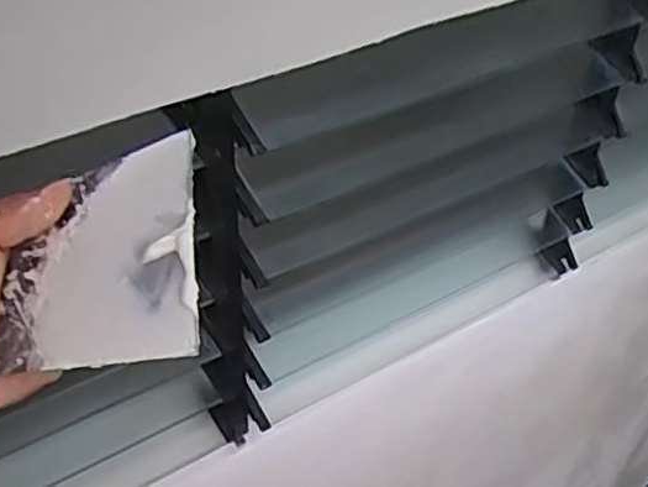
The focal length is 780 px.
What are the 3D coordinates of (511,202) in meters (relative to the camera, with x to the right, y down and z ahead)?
(0.292, -0.064, 1.208)

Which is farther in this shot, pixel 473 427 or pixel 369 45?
pixel 473 427

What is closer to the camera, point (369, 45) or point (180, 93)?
point (180, 93)

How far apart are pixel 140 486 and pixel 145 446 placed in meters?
0.090

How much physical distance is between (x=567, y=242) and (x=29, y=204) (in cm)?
123.0

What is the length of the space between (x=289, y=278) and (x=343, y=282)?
9.2cm

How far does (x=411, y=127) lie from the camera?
3.243 ft

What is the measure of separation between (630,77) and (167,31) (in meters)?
0.869

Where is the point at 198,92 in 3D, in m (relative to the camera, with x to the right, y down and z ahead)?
(-0.109, -0.131, 0.673)

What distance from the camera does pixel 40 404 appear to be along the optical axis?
0.934 metres

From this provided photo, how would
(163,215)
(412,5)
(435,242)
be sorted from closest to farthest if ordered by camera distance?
(163,215) → (412,5) → (435,242)

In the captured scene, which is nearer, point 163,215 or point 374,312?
point 163,215

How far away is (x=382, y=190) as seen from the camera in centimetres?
102.8

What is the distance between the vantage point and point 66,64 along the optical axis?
0.520m

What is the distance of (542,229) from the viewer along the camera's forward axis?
4.656ft

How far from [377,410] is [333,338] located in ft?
0.765

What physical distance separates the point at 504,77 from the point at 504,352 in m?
0.648

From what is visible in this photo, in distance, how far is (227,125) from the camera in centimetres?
78.6

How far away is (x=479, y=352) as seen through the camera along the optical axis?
139.1cm

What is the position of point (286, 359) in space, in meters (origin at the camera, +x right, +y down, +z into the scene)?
(-0.051, 0.159, 1.071)

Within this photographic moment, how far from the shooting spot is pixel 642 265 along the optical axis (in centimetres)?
170.1

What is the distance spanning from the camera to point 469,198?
112.8 centimetres

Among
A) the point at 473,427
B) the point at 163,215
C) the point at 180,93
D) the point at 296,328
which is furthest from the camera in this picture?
the point at 473,427
